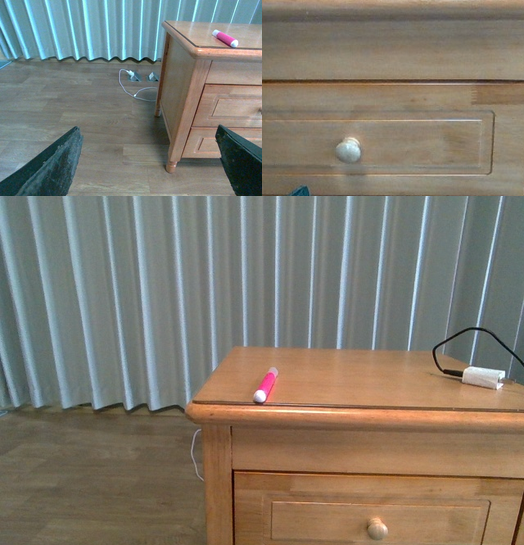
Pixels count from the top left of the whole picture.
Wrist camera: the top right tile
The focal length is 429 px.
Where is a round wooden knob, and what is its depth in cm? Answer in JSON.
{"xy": [348, 150], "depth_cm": 42.3}
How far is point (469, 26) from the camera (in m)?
0.368
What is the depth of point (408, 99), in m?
0.408
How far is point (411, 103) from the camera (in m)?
0.411
